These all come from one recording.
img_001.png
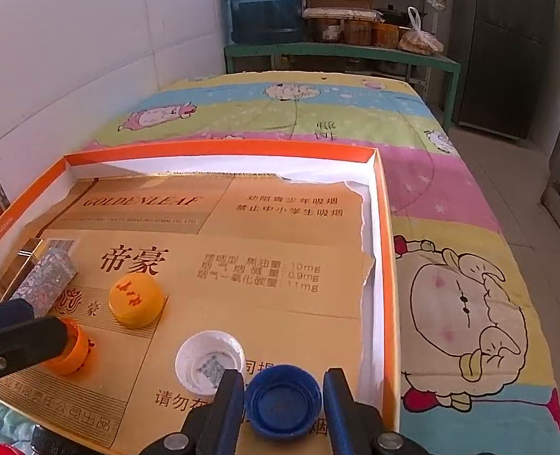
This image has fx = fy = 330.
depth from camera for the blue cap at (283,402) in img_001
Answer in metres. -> 0.116
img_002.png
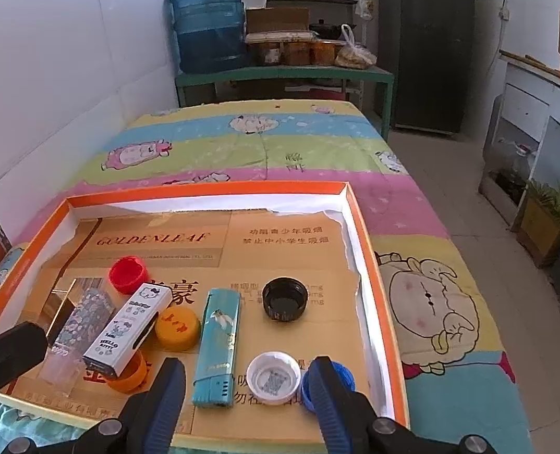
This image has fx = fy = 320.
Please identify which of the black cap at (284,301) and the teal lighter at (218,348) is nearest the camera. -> teal lighter
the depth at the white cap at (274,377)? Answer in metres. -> 0.166
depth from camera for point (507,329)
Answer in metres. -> 0.785
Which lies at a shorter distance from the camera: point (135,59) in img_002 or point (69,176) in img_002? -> point (69,176) in img_002
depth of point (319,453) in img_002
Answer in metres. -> 0.133
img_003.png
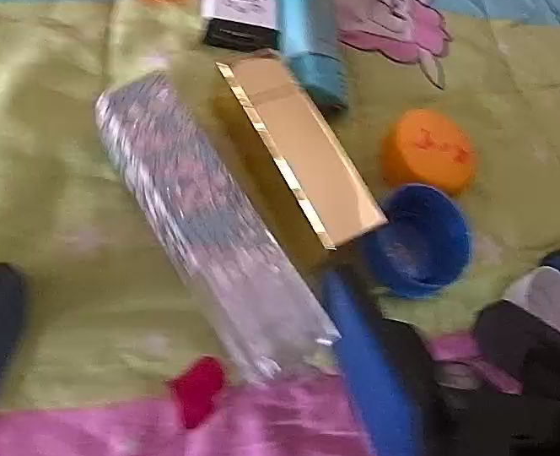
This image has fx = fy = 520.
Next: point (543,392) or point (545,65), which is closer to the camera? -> point (543,392)
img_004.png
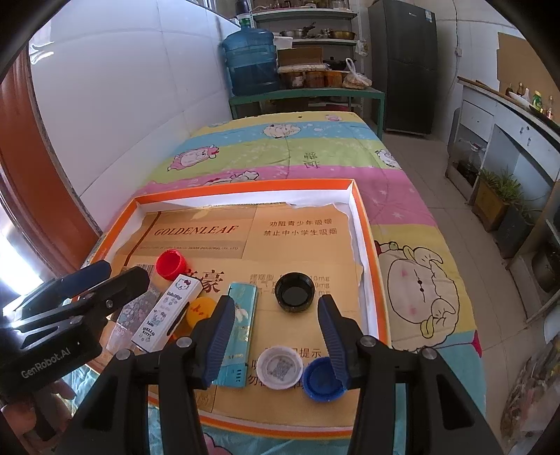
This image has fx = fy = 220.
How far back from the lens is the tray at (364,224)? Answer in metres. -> 0.175
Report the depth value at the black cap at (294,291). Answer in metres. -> 0.161
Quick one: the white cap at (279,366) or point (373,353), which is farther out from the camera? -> white cap at (279,366)
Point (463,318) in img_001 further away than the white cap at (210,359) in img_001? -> Yes
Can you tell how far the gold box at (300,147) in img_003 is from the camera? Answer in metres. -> 0.132
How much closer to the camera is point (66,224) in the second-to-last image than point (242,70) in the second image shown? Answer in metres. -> 0.948
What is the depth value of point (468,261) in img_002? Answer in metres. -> 1.037
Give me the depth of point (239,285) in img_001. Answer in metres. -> 0.172
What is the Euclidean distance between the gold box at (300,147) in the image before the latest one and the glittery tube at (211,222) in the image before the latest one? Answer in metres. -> 0.032
